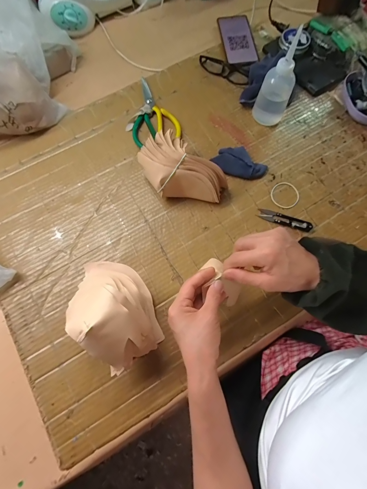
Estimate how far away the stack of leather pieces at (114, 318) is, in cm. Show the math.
Edge pixels: (84, 266), (163, 340)
Actual size: about 16.1 cm
Apparent size = sqrt((163 - 84)^2 + (340 - 266)^2) = 108 px
Focal length: about 250 px
Distance from the camera = focal length * actual size / apparent size = 250 * 16.1 / 108 = 37.3 cm
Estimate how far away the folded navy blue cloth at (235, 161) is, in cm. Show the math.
Edge pixels: (221, 148), (258, 179)
Actual size: about 9.8 cm
Apparent size = sqrt((258 - 221)^2 + (179 - 148)^2) = 48 px
Distance from the camera = focal length * actual size / apparent size = 250 * 9.8 / 48 = 51.0 cm
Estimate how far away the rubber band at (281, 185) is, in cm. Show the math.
Edge pixels: (270, 195), (299, 195)
Actual size: about 5.9 cm
Apparent size = 299 - 270 = 29 px
Distance from the camera = focal length * actual size / apparent size = 250 * 5.9 / 29 = 50.9 cm
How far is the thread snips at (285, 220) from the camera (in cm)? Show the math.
Edge pixels: (259, 212), (313, 228)
Actual size: about 10.7 cm
Apparent size = sqrt((313 - 259)^2 + (228 - 212)^2) = 56 px
Distance from the camera = focal length * actual size / apparent size = 250 * 10.7 / 56 = 47.8 cm
